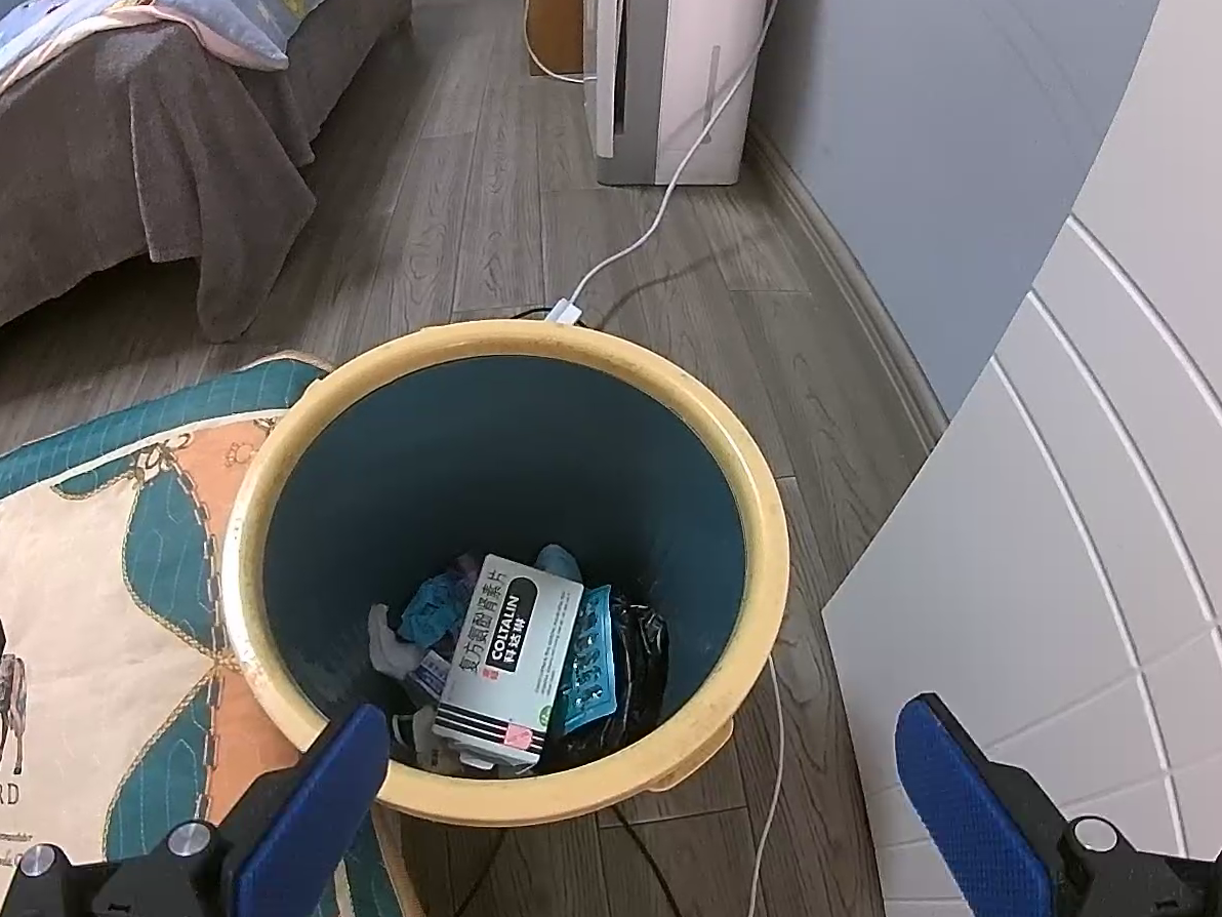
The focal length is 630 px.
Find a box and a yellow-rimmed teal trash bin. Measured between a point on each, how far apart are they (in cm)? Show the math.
Box: at (522, 613), depth ≈ 40.6 cm
Yellow-rimmed teal trash bin: at (510, 437), depth ≈ 37.2 cm
Offset in the image plane ≈ 11.0 cm
Depth offset = 40.6 - 37.2 = 3.4 cm
Total distance = sqrt(offset in the image plane^2 + depth offset^2) = sqrt(11.0^2 + 3.4^2) = 11.5 cm
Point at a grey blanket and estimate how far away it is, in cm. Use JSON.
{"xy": [186, 123], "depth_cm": 47.3}
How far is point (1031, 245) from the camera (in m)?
0.406
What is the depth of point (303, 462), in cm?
28.3
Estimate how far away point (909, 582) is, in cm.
38.1
